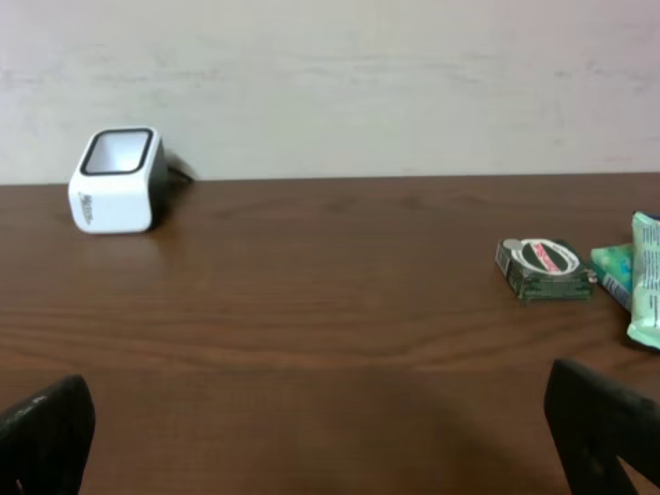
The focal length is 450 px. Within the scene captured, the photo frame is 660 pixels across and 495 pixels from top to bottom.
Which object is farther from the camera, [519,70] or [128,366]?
[519,70]

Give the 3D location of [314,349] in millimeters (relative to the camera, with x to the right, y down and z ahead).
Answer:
(-12, 78, 339)

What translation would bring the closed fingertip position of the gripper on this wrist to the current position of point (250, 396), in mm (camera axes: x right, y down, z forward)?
(-49, 68, 208)

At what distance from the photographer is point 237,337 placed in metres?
0.352

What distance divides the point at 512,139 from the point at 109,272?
0.510m

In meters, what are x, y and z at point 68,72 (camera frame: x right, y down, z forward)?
(-0.334, -0.223, 0.547)

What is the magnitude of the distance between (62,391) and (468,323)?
0.325 metres

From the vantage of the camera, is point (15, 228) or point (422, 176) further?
point (422, 176)

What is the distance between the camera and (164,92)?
1.838ft

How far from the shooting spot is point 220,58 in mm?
540

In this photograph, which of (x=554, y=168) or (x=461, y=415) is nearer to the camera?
(x=461, y=415)

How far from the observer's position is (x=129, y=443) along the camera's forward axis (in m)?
0.272

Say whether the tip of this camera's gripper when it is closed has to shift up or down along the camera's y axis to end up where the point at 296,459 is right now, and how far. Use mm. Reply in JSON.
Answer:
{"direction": "down", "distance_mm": 92}

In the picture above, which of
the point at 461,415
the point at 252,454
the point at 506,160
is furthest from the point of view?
the point at 506,160

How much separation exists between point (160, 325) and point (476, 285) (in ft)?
0.910

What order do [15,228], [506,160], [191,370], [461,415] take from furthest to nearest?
1. [506,160]
2. [15,228]
3. [191,370]
4. [461,415]

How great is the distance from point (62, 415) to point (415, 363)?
0.275 metres

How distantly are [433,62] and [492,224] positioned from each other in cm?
20.9

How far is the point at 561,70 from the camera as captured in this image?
54.6cm

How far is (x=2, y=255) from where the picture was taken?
1.523 feet

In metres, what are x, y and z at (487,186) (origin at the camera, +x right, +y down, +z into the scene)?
(0.203, -0.079, 0.585)

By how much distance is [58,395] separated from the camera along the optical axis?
0.080m

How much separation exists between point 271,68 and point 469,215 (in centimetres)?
29.7

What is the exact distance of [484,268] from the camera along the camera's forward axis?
42.8cm

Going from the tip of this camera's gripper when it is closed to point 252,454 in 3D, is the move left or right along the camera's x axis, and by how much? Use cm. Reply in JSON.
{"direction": "left", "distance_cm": 4.2}

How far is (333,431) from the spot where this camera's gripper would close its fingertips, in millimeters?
202

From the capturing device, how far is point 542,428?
0.919ft
